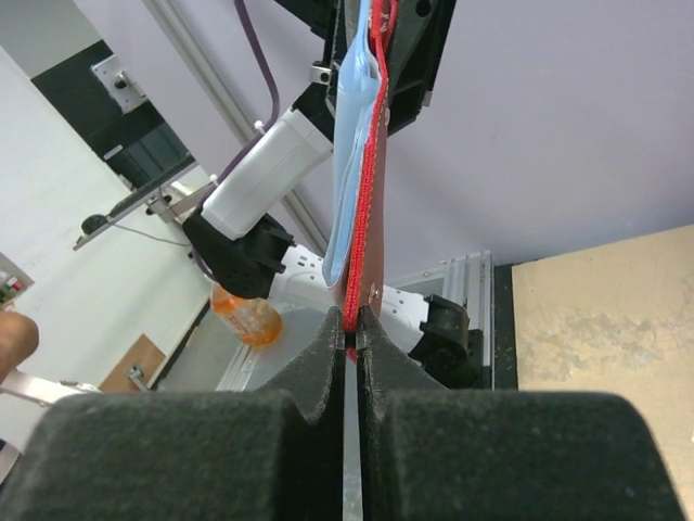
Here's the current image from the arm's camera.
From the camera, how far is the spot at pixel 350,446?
9.1 cm
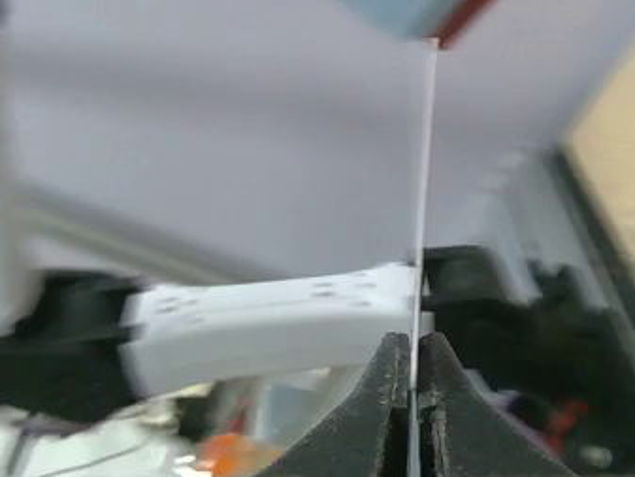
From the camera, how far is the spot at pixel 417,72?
72.1 cm
